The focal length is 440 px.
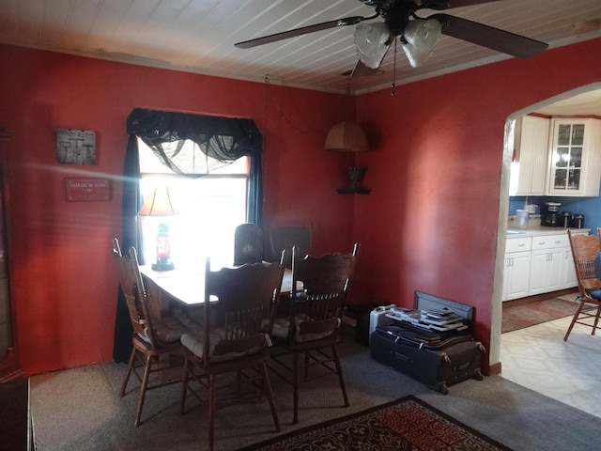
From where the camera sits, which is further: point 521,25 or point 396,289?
point 396,289

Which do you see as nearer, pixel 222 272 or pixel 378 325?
pixel 222 272

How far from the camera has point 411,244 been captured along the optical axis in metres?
3.87

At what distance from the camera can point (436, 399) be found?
9.57 ft

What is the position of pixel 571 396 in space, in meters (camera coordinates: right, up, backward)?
(1.87, -1.18, -3.01)

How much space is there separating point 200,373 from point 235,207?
147 centimetres

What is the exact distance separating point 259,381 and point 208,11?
2.30 metres

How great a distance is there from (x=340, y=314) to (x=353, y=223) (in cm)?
188

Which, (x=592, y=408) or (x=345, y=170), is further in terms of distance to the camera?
(x=345, y=170)

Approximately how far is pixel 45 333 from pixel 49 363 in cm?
23

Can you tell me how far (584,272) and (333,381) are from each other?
8.74 ft

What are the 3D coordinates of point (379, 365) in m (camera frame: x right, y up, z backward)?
(0.63, -1.10, -3.45)

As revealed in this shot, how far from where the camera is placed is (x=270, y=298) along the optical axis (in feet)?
7.88

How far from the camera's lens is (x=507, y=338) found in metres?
4.07

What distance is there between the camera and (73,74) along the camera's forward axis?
3.06m

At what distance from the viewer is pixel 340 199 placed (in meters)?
4.41

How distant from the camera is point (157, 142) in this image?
3320mm

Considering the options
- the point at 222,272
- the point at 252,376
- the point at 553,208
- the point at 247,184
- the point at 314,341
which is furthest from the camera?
the point at 553,208

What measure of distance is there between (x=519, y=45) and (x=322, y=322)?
68.5 inches

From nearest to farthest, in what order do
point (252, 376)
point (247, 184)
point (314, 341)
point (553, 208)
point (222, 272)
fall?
point (222, 272), point (314, 341), point (252, 376), point (247, 184), point (553, 208)

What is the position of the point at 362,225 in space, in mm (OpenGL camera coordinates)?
(633, 5, -4426)

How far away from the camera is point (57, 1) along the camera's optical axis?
220 cm

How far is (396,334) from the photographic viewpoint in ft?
10.9
